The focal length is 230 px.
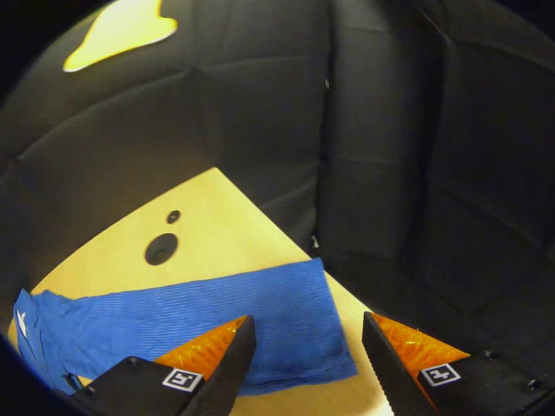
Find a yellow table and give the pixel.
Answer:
[218, 207]

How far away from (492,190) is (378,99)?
299 mm

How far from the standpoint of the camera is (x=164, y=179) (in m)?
0.38

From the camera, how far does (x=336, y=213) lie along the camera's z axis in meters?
0.62

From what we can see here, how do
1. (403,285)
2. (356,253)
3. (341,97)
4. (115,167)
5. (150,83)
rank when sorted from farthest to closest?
(356,253), (403,285), (341,97), (115,167), (150,83)

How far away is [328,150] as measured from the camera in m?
0.53

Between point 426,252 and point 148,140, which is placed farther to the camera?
point 426,252

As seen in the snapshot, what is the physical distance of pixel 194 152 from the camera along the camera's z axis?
38.5 centimetres

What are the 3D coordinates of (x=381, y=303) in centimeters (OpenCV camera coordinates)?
(32.0, 33.6, 60.1)

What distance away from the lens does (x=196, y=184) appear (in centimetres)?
39.5

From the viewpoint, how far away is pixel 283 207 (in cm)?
62.7

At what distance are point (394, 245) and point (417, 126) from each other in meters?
0.37

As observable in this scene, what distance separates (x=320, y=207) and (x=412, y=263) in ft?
1.04

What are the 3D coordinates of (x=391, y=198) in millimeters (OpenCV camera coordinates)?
(271, -30, 497)

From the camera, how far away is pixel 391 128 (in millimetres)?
403

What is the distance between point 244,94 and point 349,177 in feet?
1.08

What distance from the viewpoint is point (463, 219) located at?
346mm
